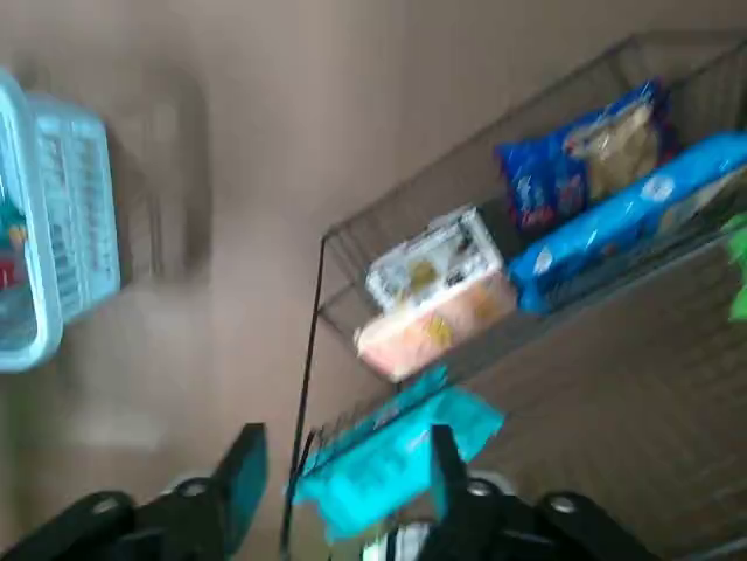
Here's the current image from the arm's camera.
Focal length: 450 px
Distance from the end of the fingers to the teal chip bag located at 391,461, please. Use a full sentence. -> From the fingertips, the distance to the teal chip bag located at 391,461 comes to 10 cm.
